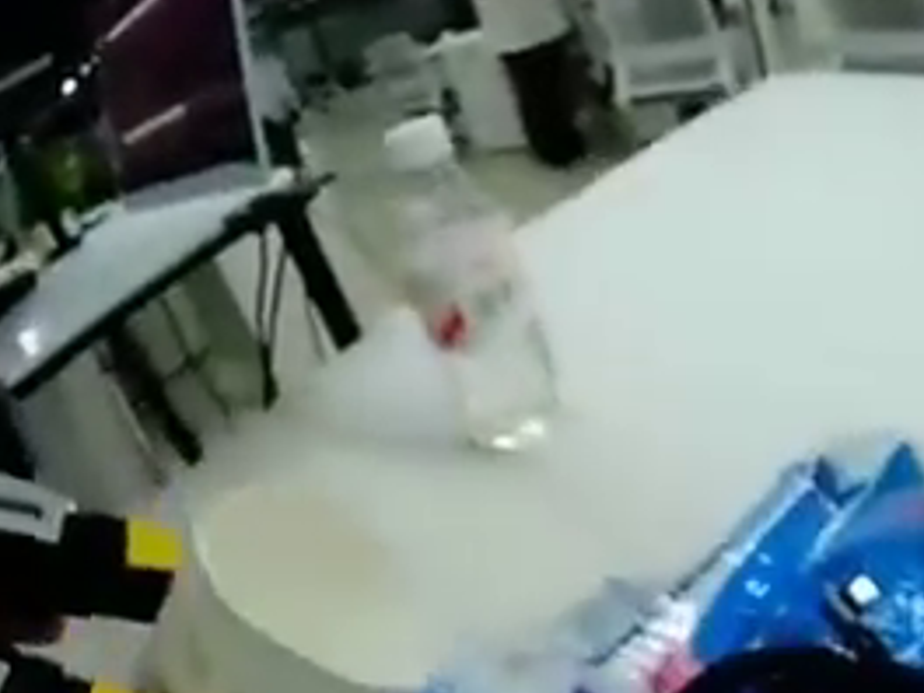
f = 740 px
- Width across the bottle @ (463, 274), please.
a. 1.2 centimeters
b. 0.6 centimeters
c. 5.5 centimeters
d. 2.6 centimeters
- c
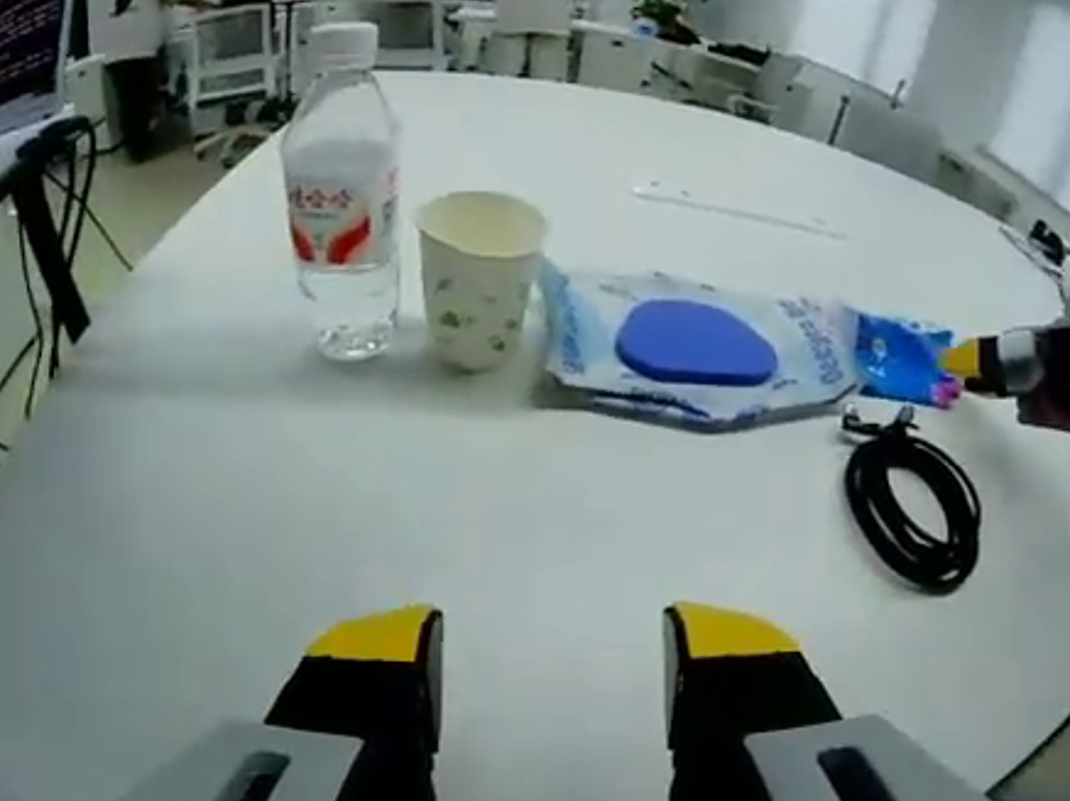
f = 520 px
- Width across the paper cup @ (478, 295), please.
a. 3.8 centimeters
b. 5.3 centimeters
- b
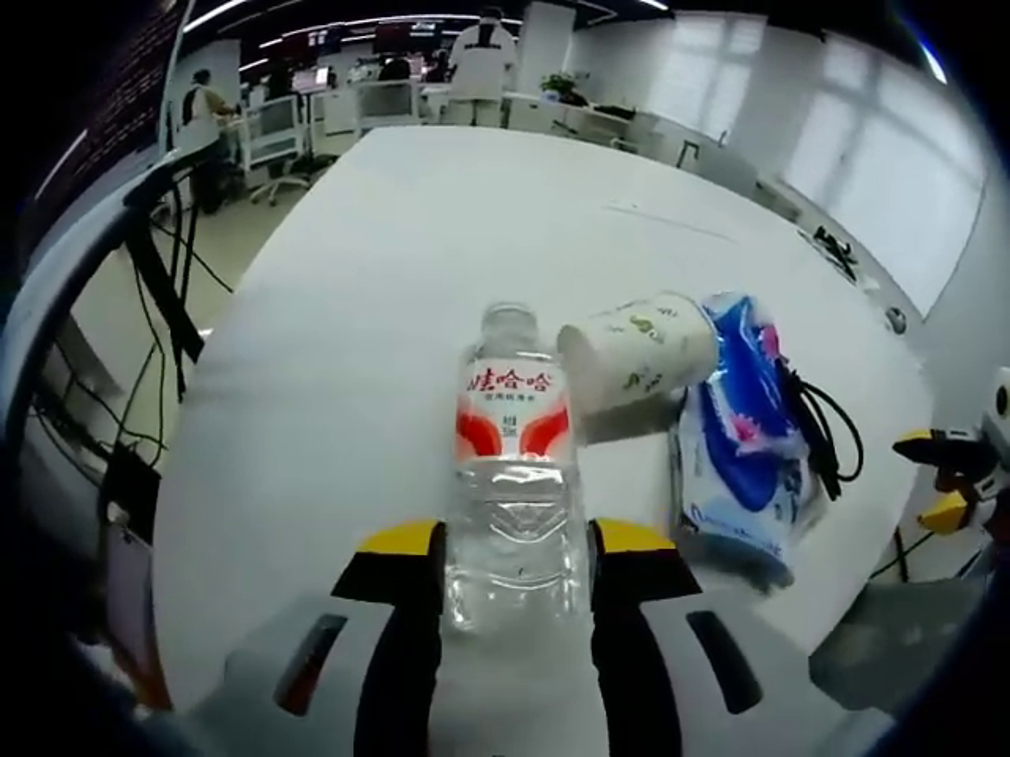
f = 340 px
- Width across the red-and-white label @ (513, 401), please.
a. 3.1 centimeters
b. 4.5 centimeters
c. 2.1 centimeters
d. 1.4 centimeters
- b
